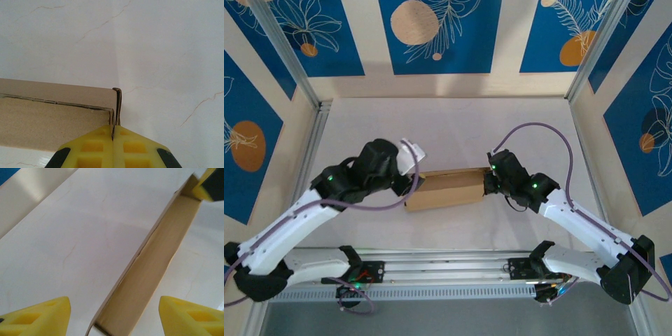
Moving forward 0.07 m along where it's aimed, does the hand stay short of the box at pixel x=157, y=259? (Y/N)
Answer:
Y
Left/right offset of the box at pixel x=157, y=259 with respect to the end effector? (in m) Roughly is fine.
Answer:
0.07 m to the right
